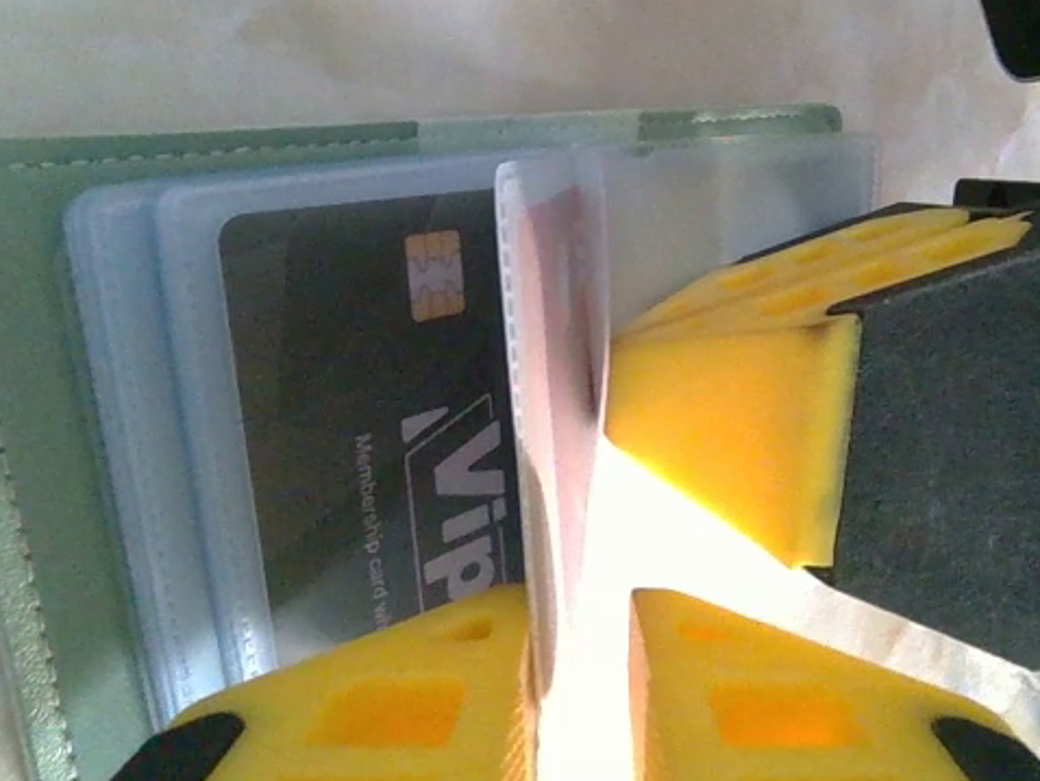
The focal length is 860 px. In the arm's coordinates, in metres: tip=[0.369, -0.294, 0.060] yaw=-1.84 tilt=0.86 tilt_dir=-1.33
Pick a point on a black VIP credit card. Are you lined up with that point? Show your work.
Black VIP credit card: at (364, 307)
Going straight down, the gripper lands at: (445, 566)
Gap right in the image ~ -0.011 m
Gap up in the image ~ 0.034 m
Image right, in the arm's axes = (cos(yaw), sin(yaw)) = (cos(-1.84), sin(-1.84)) = (-0.266, -0.964)
Image up, in the arm's axes = (-sin(yaw), cos(yaw)) = (0.964, -0.266)
Move = gap right * image right + gap up * image up = -0.011 * (-0.266, -0.964) + 0.034 * (0.964, -0.266) = (0.036, 0.002) m
Target = tip + move = (0.369, -0.294) + (0.036, 0.002) = (0.405, -0.292) m
Length of the move = sqrt(0.036**2 + 0.002**2) = 0.036 m
Lined up (within 0.02 m)? 0.036 >= 0.02, so no
